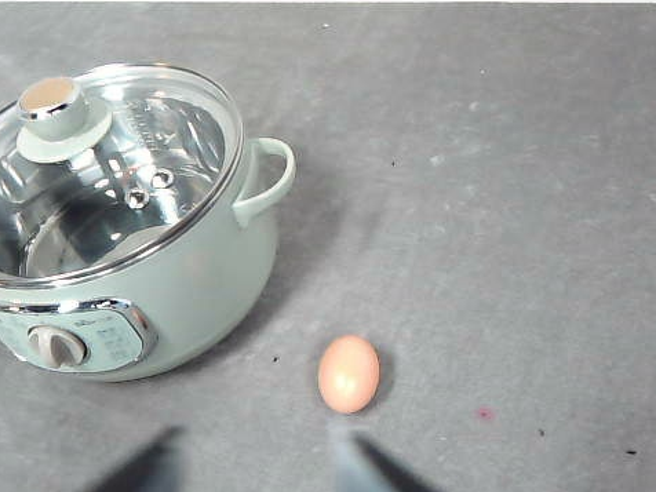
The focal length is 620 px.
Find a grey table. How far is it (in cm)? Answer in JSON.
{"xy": [535, 197], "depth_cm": 52.4}
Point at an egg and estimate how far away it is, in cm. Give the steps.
Position in the image: (349, 375)
Opposite edges: (349, 335), (349, 414)
Size in pixels = 414 − 335 = 79 px
True size ≈ 5.5 cm
Distance = focal length × true size / size in pixels = 620 × 5.5 / 79 = 43.2 cm
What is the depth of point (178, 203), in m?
0.537
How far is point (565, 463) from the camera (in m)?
0.392
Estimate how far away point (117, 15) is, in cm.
86.3
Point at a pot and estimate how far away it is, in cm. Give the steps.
Position in the image: (192, 285)
Opposite edges: (15, 102), (228, 334)
Size in pixels = √((228 − 15)² + (334 − 102)²) = 315 px
True size ≈ 21.6 cm
Distance = focal length × true size / size in pixels = 620 × 21.6 / 315 = 42.5 cm
